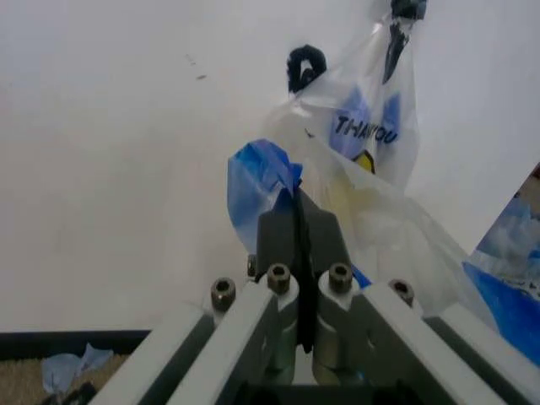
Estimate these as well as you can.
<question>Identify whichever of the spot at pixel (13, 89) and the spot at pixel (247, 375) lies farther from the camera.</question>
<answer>the spot at pixel (13, 89)</answer>
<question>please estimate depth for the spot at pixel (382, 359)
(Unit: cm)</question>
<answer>6.9 cm</answer>
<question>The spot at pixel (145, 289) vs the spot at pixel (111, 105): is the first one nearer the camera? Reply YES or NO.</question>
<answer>NO</answer>
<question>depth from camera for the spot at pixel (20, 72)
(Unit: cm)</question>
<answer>29.1 cm</answer>
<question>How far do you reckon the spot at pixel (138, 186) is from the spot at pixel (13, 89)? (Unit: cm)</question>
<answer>15.0 cm</answer>
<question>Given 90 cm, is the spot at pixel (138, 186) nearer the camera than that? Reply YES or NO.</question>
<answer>YES</answer>
